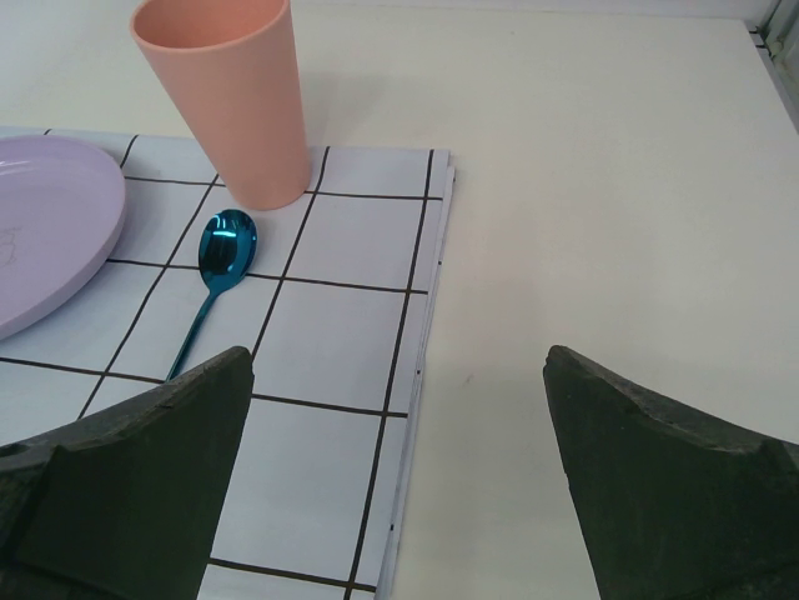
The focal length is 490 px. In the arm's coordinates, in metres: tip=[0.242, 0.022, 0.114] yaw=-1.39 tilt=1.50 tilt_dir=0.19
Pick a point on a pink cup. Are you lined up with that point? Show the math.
Pink cup: pixel (220, 55)
Spot straight below the gripper: (414, 466)
Gap right in the image ≈ -0.090 m
Gap up in the image ≈ 0.173 m
Image right, in the arm's axes = (cos(yaw), sin(yaw)) = (cos(-1.39), sin(-1.39)) = (0.180, -0.984)
Image up, in the arm's axes = (-sin(yaw), cos(yaw)) = (0.984, 0.180)
Move = gap right × image right + gap up × image up = -0.090 × (0.180, -0.984) + 0.173 × (0.984, 0.180) = (0.154, 0.120) m
New position = tip + move = (0.242, 0.022) + (0.154, 0.120) = (0.396, 0.142) m
Length of the move = √(0.154² + 0.120²) = 0.195 m
Lined up (within 0.02 m)? 0.195 ≥ 0.02, so no
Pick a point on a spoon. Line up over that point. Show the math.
Spoon: pixel (229, 240)
Spot straight below the gripper: (414, 466)
Gap right in the image ≈ -0.113 m
Gap up in the image ≈ 0.134 m
Image right, in the arm's axes = (cos(yaw), sin(yaw)) = (cos(-1.39), sin(-1.39)) = (0.180, -0.984)
Image up, in the arm's axes = (-sin(yaw), cos(yaw)) = (0.984, 0.180)
Move = gap right × image right + gap up × image up = -0.113 × (0.180, -0.984) + 0.134 × (0.984, 0.180) = (0.112, 0.135) m
New position = tip + move = (0.242, 0.022) + (0.112, 0.135) = (0.354, 0.157) m
Length of the move = √(0.112² + 0.135²) = 0.175 m
Lined up already (within 0.02 m)? 0.175 ≥ 0.02, so no
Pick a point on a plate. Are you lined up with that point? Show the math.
Plate: pixel (63, 188)
Spot straight below the gripper: (414, 466)
Gap right in the image ≈ -0.266 m
Gap up in the image ≈ 0.212 m
Image right, in the arm's axes = (cos(yaw), sin(yaw)) = (cos(-1.39), sin(-1.39)) = (0.180, -0.984)
Image up, in the arm's axes = (-sin(yaw), cos(yaw)) = (0.984, 0.180)
Move = gap right × image right + gap up × image up = -0.266 × (0.180, -0.984) + 0.212 × (0.984, 0.180) = (0.161, 0.300) m
New position = tip + move = (0.242, 0.022) + (0.161, 0.300) = (0.403, 0.322) m
Length of the move = √(0.161² + 0.300²) = 0.340 m
Lined up (within 0.02 m)? 0.340 ≥ 0.02, so no
